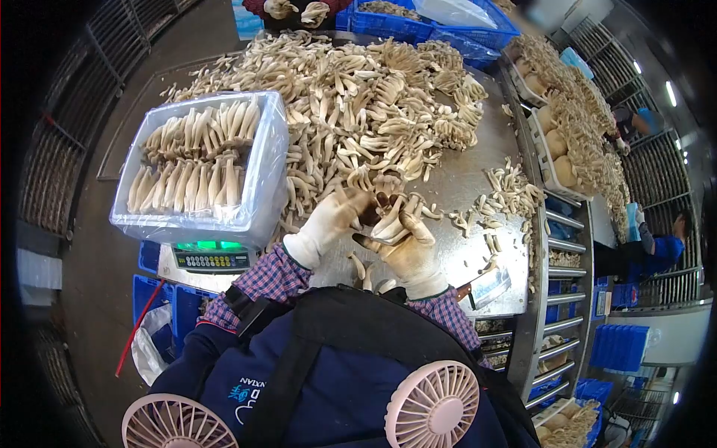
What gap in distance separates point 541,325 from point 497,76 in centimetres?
133.0

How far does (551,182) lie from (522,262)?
1.406 feet

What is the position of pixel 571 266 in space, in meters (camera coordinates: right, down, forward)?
(1.161, 0.179, 0.914)

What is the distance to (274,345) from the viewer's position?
0.185 metres

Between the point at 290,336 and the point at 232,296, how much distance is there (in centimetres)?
16.0

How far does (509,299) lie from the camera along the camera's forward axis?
70.0 cm

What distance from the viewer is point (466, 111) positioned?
74.9 cm

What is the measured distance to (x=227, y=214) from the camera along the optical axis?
320mm

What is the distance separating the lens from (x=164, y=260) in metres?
0.501

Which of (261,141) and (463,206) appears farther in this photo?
(463,206)

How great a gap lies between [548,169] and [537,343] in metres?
0.751

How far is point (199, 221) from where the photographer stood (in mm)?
311

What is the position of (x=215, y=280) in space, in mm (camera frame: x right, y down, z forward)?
(-425, 128, 533)

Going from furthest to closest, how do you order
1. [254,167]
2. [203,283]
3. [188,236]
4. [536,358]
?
[536,358]
[203,283]
[188,236]
[254,167]

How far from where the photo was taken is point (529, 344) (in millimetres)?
668

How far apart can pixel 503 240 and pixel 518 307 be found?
26.6 cm

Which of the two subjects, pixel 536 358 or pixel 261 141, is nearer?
pixel 261 141

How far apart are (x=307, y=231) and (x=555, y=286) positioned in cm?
202.2

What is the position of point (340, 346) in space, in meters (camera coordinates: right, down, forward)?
(-0.026, 0.105, 0.197)

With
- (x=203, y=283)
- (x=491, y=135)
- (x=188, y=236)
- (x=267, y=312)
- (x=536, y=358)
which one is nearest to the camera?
(x=267, y=312)

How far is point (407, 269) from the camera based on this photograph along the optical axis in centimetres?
36.0

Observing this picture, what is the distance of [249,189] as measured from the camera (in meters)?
0.347

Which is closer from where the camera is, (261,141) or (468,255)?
(261,141)
